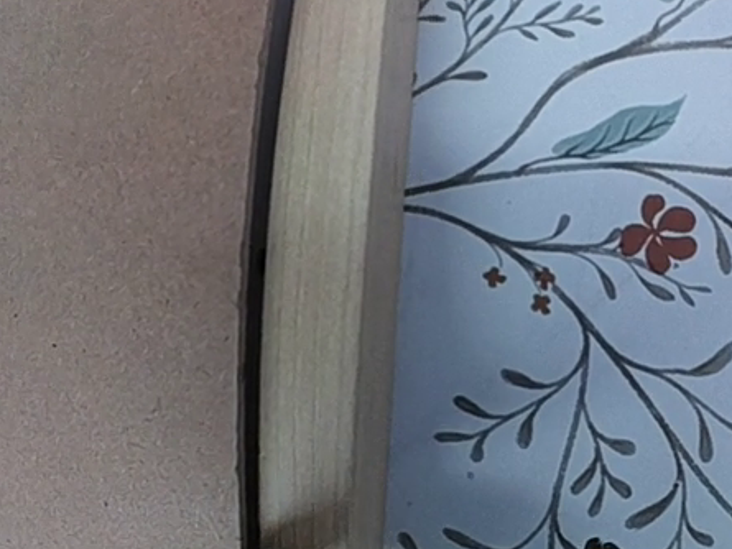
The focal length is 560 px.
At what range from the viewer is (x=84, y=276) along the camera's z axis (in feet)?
0.402

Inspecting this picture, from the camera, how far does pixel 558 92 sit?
10.6 cm

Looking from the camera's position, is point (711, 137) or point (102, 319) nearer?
point (711, 137)

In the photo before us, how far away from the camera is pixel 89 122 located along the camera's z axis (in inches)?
4.94

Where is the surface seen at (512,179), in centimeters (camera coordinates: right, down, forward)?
(2.9, -1.9, 10.9)

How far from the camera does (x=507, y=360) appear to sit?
0.356 ft

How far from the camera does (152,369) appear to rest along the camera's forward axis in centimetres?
11.6

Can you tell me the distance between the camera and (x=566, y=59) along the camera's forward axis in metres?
0.106

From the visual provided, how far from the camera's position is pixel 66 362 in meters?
0.123

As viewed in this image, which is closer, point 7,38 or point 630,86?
point 630,86

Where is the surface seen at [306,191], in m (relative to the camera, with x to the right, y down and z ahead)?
(-0.012, -0.016, 0.107)

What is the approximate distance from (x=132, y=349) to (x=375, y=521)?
65 mm

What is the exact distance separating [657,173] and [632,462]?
0.059 metres

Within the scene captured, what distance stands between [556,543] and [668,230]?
0.069 metres

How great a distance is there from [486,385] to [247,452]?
0.050 metres

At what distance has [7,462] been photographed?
0.422ft

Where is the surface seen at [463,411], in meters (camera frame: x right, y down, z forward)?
(0.020, 0.028, 0.111)

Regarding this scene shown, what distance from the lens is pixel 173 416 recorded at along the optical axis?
114 millimetres

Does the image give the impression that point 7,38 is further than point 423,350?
Yes

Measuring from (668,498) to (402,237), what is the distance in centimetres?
7.9

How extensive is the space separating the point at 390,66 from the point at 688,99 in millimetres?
62
